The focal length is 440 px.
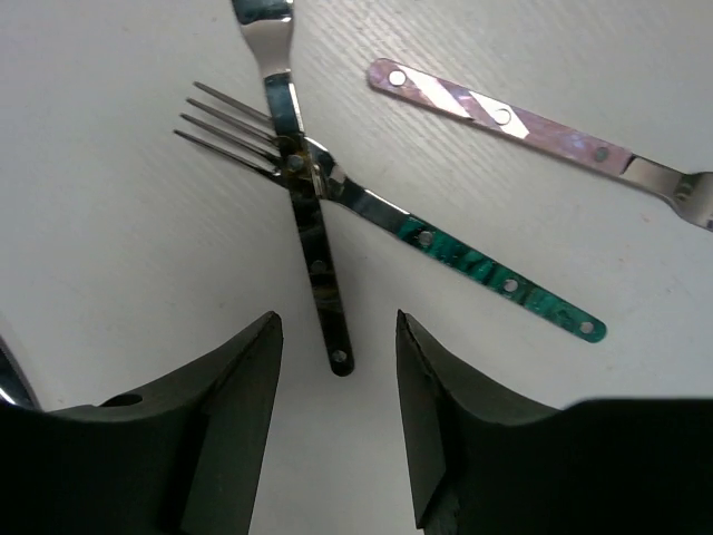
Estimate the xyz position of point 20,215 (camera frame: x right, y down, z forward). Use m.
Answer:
(-0.152, -0.027, 0.196)

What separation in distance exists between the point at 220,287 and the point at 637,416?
0.637 feet

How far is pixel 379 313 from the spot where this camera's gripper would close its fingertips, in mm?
66

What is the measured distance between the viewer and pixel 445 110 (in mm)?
183

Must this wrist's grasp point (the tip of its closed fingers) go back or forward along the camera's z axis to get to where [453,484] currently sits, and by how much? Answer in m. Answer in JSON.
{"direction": "back", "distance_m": 0.085}

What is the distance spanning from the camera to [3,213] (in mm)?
195

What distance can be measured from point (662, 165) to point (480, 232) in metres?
0.085

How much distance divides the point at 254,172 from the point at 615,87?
160 millimetres

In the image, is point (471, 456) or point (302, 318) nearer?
point (471, 456)

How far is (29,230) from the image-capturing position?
0.648 feet

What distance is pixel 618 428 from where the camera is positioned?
0.033 m

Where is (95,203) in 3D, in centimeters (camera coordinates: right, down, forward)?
(-11.8, -3.2, 19.5)

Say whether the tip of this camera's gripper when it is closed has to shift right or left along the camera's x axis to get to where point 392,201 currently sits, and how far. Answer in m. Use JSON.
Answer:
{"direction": "right", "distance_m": 0.022}

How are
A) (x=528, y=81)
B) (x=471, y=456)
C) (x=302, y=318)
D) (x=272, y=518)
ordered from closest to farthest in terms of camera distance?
(x=471, y=456) < (x=528, y=81) < (x=302, y=318) < (x=272, y=518)

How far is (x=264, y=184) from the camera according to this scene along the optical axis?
194 millimetres

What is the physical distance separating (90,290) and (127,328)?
0.025m

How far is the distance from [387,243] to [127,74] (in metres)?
0.131

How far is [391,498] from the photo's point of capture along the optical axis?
9.69 inches

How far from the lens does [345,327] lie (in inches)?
8.23

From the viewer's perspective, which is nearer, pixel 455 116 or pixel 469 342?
pixel 455 116

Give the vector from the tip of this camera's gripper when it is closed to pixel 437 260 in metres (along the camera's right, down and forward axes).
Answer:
(0.044, -0.023, 0.054)

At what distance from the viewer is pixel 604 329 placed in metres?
0.210

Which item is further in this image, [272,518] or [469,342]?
[272,518]

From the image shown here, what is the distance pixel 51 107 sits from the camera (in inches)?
7.18

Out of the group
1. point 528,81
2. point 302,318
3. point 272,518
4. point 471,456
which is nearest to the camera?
point 471,456

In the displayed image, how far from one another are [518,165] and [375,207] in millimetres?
66

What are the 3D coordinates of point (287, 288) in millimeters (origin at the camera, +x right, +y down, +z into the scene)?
(-33, 7, 208)
